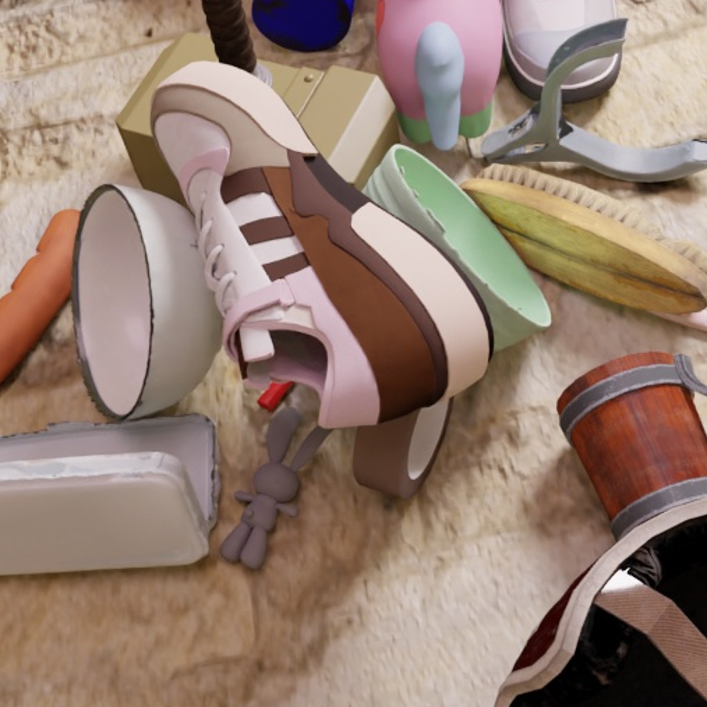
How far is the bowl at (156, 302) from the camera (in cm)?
84.4
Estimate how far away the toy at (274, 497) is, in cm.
81.1
